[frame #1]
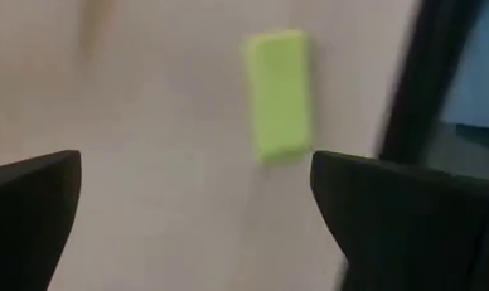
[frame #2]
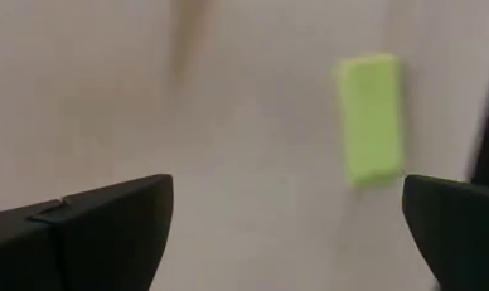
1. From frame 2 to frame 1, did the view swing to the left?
no
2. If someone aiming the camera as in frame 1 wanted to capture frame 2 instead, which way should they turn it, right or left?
left
